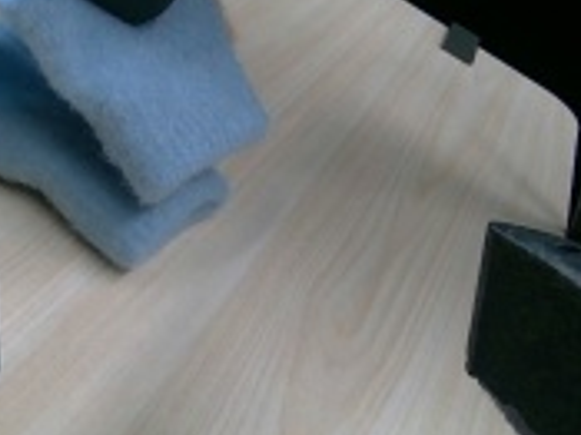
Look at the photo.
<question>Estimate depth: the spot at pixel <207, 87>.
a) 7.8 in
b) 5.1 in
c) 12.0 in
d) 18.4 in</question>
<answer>a)</answer>
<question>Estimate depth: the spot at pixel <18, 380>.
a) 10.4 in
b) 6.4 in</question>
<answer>b)</answer>
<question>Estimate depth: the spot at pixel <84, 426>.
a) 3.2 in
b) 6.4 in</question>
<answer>b)</answer>
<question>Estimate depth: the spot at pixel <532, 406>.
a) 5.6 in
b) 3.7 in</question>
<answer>b)</answer>
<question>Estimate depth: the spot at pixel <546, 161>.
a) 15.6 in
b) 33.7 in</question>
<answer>a)</answer>
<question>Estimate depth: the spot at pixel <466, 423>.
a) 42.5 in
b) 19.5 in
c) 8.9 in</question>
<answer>c)</answer>
